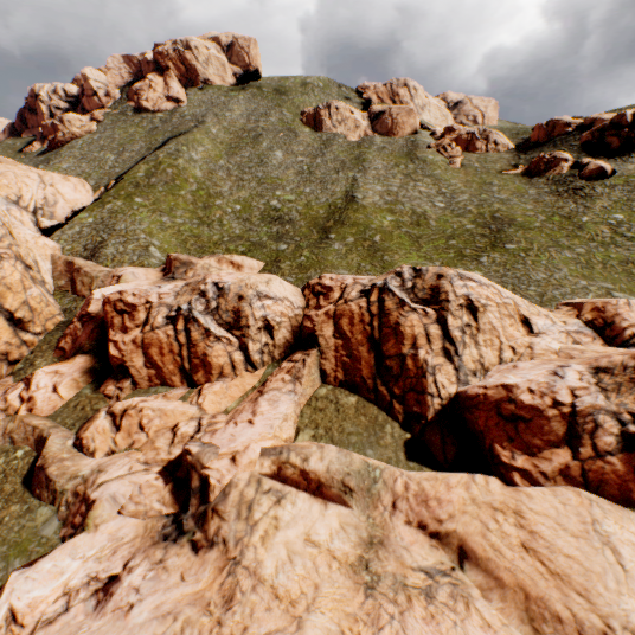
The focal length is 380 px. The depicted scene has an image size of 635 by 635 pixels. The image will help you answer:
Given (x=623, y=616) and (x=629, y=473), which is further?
(x=629, y=473)

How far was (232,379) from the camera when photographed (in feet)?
99.2

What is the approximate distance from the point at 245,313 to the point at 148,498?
581 inches

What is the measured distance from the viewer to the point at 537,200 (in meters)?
52.5

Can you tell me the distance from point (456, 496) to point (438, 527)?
181 cm

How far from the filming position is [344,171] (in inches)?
2537

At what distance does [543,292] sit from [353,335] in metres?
19.6

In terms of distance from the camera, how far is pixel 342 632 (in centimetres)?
1344

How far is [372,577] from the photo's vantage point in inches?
645

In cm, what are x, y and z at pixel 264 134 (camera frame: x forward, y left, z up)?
(7614, 1090, 3773)

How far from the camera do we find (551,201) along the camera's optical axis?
169 feet

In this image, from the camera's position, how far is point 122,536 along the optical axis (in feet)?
65.8

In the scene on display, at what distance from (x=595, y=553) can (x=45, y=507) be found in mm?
28646

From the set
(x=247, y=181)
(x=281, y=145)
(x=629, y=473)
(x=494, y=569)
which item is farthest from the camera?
(x=281, y=145)

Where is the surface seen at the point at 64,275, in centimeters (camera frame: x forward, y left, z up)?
(4346, 2983, 504)

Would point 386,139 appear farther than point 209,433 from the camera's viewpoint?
Yes

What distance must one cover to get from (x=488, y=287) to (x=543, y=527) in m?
17.1

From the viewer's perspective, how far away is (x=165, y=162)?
62167 mm

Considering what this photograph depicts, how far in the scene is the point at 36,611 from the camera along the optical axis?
16.6m

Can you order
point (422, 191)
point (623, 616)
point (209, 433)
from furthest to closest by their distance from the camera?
point (422, 191)
point (209, 433)
point (623, 616)

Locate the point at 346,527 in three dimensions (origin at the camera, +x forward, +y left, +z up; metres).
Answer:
(19.43, -1.42, -10.47)

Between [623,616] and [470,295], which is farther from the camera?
[470,295]

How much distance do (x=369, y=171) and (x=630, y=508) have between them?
185ft
